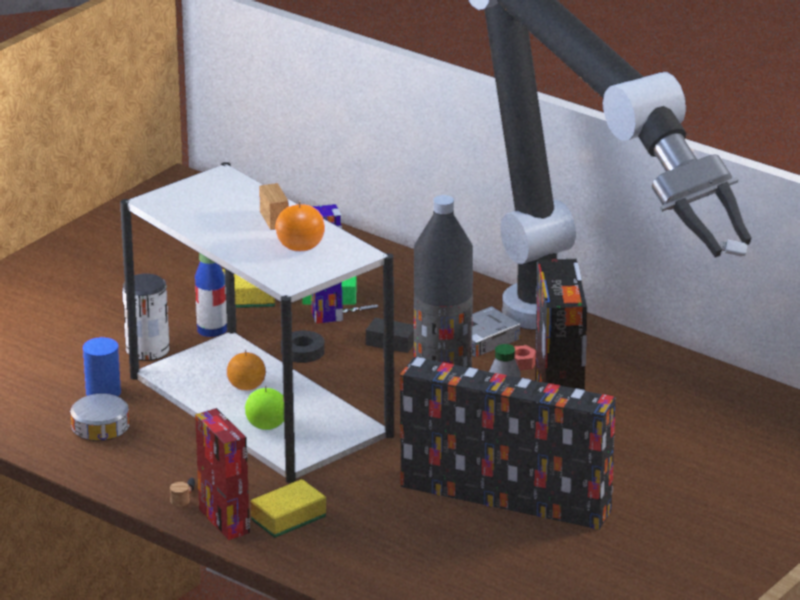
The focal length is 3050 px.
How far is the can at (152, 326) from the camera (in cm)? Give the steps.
Physical size ≈ 13.2 cm
Opposite edges: (150, 274), (154, 359)
Size in the image = √((154 - 150)² + (359 - 274)²) = 85 px
Depth = focal length × physical size / size in the image = 3050 × 13.2 / 85 = 473.6 cm
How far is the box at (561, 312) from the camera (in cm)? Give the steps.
Physical size ≈ 19.2 cm
Opposite edges: (560, 385), (562, 259)
Size in the image = √((562 - 560)² + (385 - 259)²) = 126 px
Depth = focal length × physical size / size in the image = 3050 × 19.2 / 126 = 464.8 cm
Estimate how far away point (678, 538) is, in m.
4.267
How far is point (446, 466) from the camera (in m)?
4.335
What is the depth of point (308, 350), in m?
4.686
